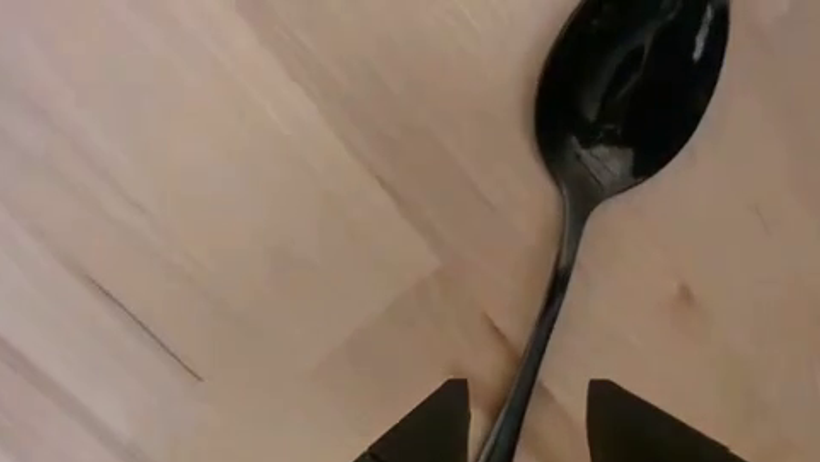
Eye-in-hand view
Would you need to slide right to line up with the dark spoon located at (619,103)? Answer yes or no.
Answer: Yes.
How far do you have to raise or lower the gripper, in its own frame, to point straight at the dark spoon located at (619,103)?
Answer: Up 0.055 m.
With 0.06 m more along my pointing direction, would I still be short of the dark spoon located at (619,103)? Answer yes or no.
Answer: No.
